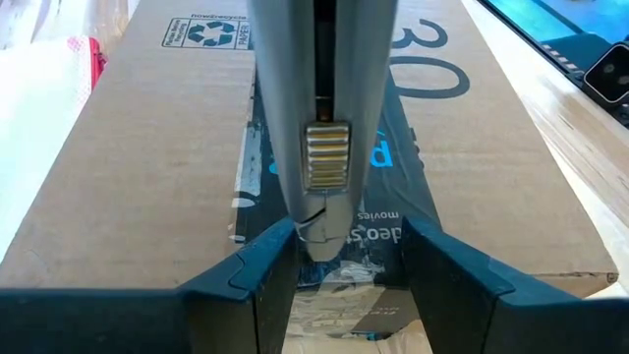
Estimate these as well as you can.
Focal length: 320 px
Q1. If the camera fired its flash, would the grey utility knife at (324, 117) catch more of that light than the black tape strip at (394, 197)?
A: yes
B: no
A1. A: yes

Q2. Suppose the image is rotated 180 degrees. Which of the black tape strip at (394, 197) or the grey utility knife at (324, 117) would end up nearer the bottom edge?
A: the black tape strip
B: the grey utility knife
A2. B: the grey utility knife

